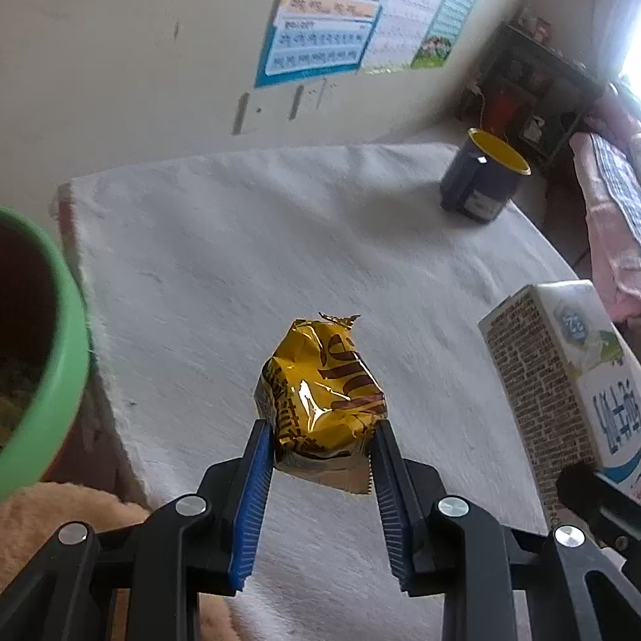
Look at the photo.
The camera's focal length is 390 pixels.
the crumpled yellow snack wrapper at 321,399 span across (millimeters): 44
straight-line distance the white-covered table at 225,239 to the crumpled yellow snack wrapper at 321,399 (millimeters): 200
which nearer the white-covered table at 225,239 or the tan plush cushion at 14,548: tan plush cushion
